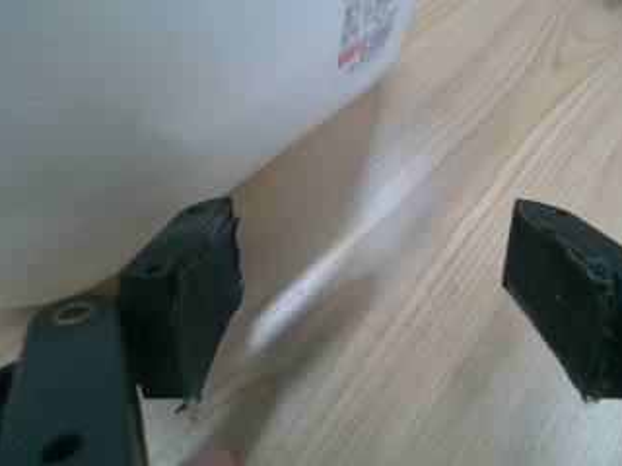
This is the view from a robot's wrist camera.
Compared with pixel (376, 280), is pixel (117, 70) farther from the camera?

No.

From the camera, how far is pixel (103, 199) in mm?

It's 96 millimeters away.

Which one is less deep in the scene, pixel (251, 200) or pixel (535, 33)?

Pixel (251, 200) is closer.

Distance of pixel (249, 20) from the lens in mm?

Looks like 88 millimeters.

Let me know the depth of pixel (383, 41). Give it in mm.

It's roughly 134 millimeters from the lens.

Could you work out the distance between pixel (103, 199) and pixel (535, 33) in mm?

Roughly 201 millimeters in a straight line.

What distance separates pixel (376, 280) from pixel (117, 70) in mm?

Somewhere around 86 millimeters.

